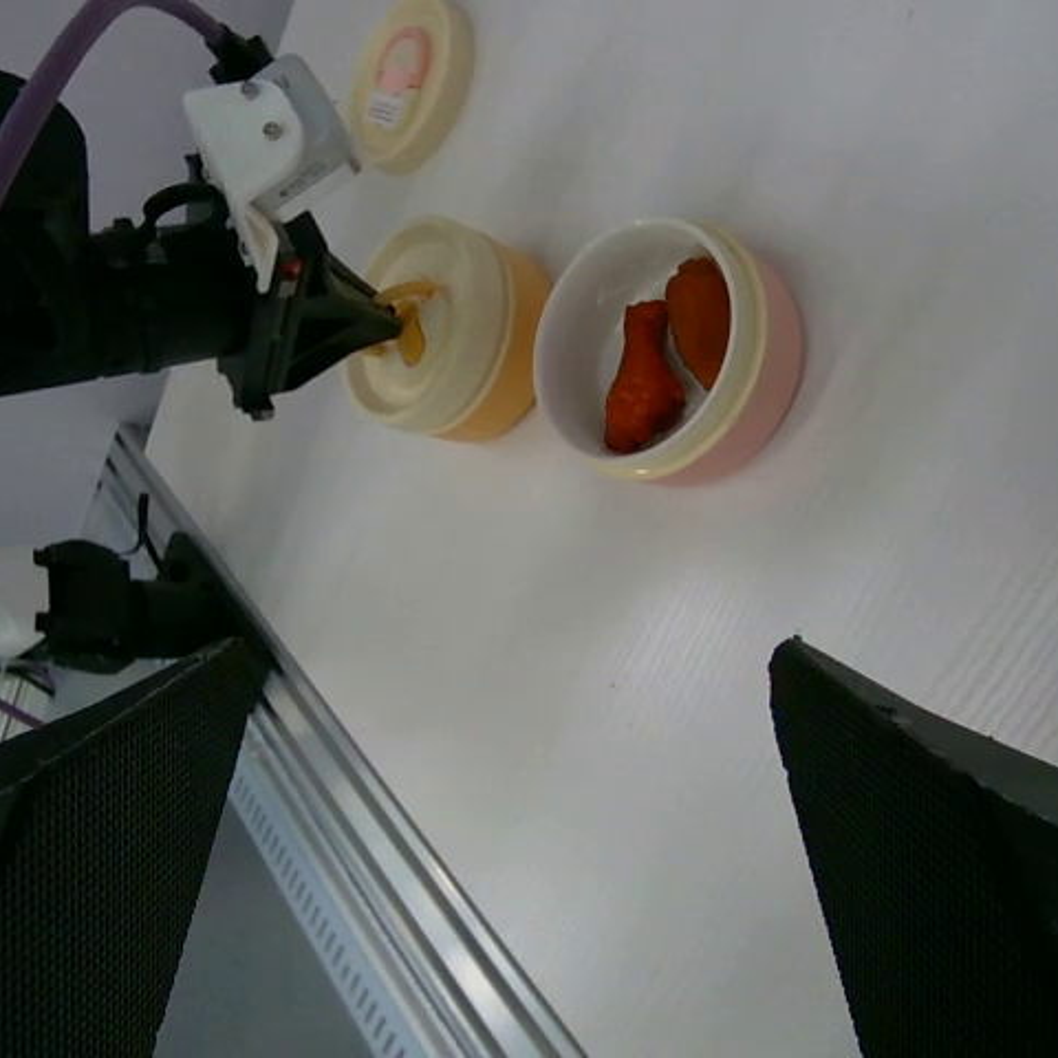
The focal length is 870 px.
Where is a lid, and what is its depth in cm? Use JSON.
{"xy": [422, 395], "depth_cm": 44.6}
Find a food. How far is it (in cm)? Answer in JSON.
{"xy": [646, 391], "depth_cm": 38.0}
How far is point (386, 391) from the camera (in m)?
0.462
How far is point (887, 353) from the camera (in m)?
0.347
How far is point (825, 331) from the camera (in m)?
0.367
